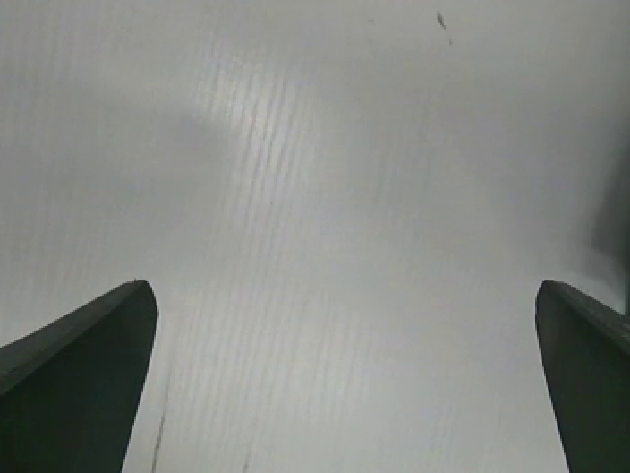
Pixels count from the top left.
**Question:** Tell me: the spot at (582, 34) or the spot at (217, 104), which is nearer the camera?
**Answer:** the spot at (217, 104)

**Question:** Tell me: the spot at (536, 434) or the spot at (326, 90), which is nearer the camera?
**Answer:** the spot at (326, 90)

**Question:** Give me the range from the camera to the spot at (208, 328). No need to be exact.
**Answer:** 30 centimeters

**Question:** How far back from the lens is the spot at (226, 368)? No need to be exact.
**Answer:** 31 centimeters

